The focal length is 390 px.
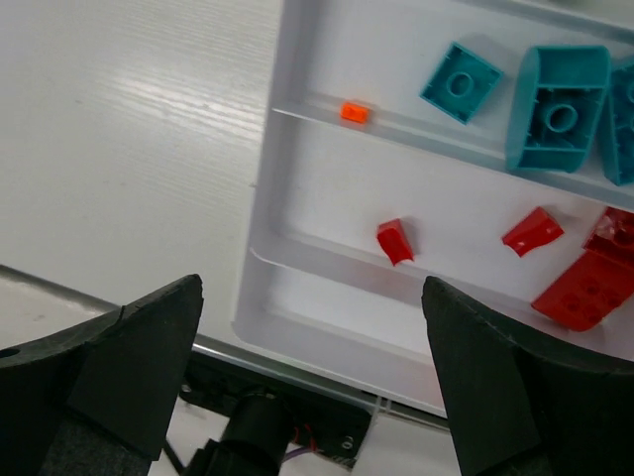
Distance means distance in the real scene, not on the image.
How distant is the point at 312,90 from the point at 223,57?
0.064 metres

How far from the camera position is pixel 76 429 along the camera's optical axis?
76 mm

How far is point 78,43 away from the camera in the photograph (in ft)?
0.888

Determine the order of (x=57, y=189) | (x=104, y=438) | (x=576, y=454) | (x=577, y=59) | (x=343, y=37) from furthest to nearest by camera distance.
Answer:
(x=57, y=189)
(x=343, y=37)
(x=577, y=59)
(x=104, y=438)
(x=576, y=454)

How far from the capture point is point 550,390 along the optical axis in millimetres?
64

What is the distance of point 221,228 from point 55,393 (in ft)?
0.823

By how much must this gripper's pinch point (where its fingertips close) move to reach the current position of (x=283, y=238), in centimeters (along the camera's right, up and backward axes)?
(-2.6, 1.6, -14.7)

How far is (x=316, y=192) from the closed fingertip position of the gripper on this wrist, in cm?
13.8

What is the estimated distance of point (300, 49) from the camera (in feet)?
0.766

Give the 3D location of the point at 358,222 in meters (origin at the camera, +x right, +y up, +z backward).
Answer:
(0.024, 0.010, -0.282)

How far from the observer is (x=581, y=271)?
0.814 feet

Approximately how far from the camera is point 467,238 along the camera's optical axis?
0.884ft

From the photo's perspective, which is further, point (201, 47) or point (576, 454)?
point (201, 47)

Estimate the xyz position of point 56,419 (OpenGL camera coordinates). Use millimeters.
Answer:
(-49, -34, -70)

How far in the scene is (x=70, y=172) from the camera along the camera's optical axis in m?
0.324

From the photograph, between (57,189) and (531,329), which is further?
(57,189)

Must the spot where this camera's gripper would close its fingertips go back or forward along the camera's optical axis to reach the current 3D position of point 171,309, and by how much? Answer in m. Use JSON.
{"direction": "back", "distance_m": 0.028}

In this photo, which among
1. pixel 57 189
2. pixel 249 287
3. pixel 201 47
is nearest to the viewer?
pixel 201 47

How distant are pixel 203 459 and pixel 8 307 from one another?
30.0cm

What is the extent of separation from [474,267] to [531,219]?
5.2cm

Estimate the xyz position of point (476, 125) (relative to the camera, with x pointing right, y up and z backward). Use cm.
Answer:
(9.2, 6.7, -23.5)

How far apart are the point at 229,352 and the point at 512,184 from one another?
0.292 metres

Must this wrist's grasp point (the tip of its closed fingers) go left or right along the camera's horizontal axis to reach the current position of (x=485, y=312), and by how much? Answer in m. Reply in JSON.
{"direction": "right", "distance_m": 0.048}

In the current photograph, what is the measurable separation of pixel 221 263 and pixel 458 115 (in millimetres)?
220

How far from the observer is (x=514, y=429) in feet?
0.252

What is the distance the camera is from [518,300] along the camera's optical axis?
0.281 metres

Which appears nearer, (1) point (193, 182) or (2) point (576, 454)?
(2) point (576, 454)
